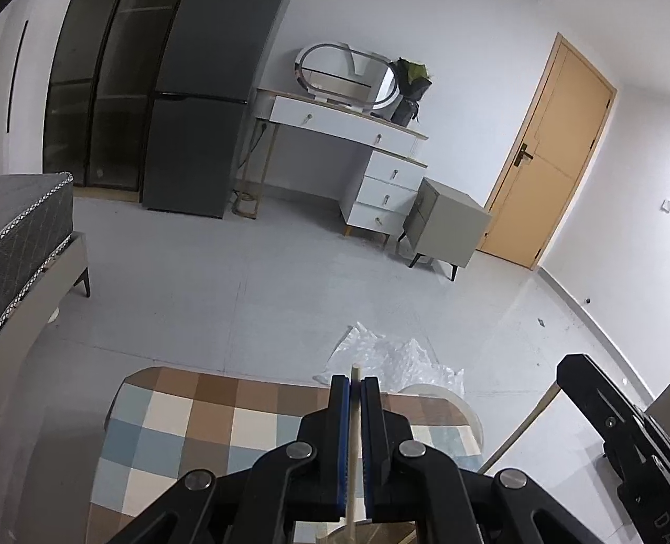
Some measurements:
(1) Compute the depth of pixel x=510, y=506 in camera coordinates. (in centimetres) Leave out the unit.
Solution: 4.8
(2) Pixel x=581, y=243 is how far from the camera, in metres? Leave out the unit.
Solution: 2.360
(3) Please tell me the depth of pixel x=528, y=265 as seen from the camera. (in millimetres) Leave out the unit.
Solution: 2842
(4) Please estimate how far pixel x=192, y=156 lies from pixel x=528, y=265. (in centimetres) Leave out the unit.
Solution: 303.7
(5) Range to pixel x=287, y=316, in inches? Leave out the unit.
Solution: 47.0
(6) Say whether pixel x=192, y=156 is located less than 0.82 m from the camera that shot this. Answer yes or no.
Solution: No
